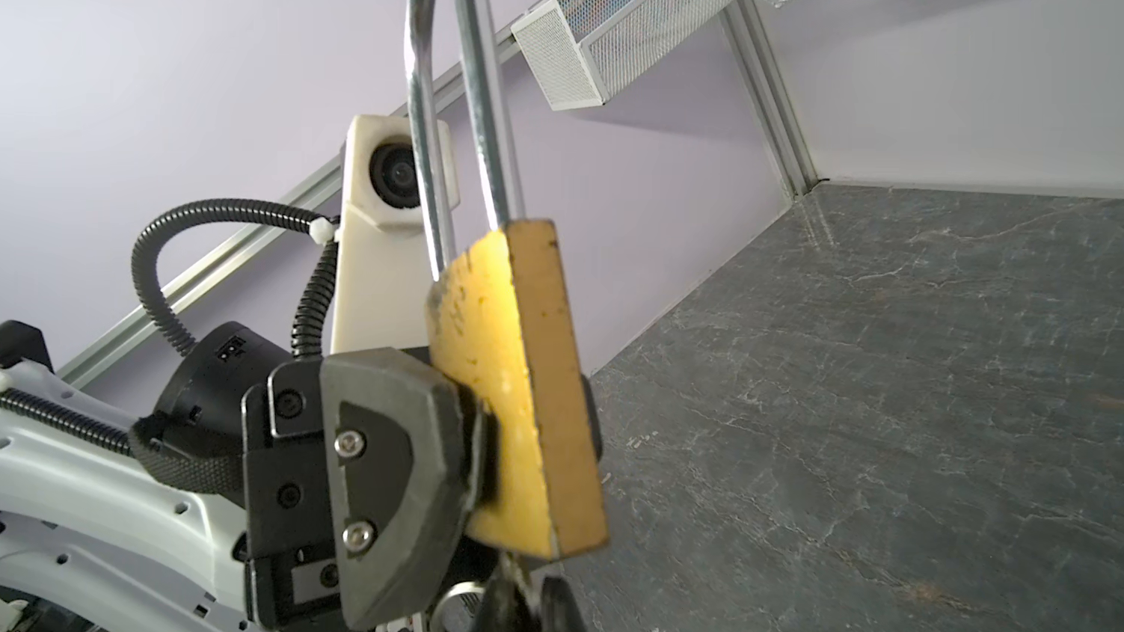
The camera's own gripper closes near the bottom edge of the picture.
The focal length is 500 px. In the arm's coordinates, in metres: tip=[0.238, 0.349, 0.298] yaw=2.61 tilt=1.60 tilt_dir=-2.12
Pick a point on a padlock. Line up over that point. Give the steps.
Padlock: at (513, 386)
Spot straight below the gripper: (518, 606)
Gap right in the picture ≈ 0.025 m
Gap up in the picture ≈ -0.001 m
Picture right, in the arm's axes = (cos(yaw), sin(yaw)) = (cos(2.61), sin(2.61)) = (-0.862, 0.507)
Picture up, in the arm's axes = (-sin(yaw), cos(yaw)) = (-0.507, -0.862)
Move = gap right · picture right + gap up · picture up = 0.025 · (-0.862, 0.507) + (-0.001) · (-0.507, -0.862) = (-0.021, 0.014) m
Target = tip + move = (0.238, 0.349) + (-0.021, 0.014) = (0.217, 0.363) m
Length of the move = √((-0.021)² + 0.014²) = 0.025 m
Lined up before moving (within 0.02 m)? 0.025 ≥ 0.02, so no
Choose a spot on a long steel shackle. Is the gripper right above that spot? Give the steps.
Long steel shackle: at (490, 98)
Spot straight below the gripper: (518, 606)
Gap right in the picture ≈ 0.041 m (as if seen from straight overhead; perspective puts the point's pixel left of the landing spot)
Gap up in the picture ≈ 0.027 m
Picture right, in the arm's axes = (cos(yaw), sin(yaw)) = (cos(2.61), sin(2.61)) = (-0.862, 0.507)
Picture up, in the arm's axes = (-sin(yaw), cos(yaw)) = (-0.507, -0.862)
Move = gap right · picture right + gap up · picture up = 0.041 · (-0.862, 0.507) + 0.027 · (-0.507, -0.862) = (-0.049, -0.002) m
Target = tip + move = (0.238, 0.349) + (-0.049, -0.002) = (0.189, 0.347) m
Length of the move = √((-0.049)² + (-0.002)²) = 0.049 m
Lined up (within 0.02 m)? 0.049 ≥ 0.02, so no
